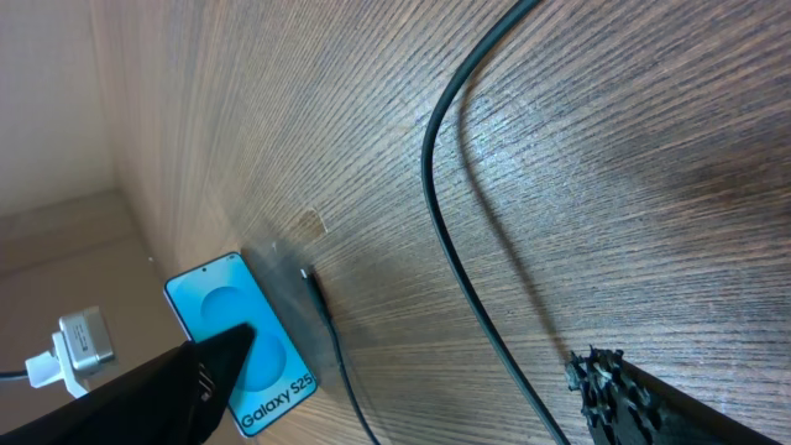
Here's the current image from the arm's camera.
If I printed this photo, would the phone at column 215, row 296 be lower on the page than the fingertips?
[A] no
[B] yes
[A]
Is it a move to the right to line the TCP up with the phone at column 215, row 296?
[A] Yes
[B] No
[B]
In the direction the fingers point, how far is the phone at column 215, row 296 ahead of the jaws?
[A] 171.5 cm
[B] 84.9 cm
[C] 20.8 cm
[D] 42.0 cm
[C]
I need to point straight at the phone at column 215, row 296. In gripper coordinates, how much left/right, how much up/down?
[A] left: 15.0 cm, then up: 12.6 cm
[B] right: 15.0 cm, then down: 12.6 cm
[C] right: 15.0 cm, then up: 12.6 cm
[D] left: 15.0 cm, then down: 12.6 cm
[D]
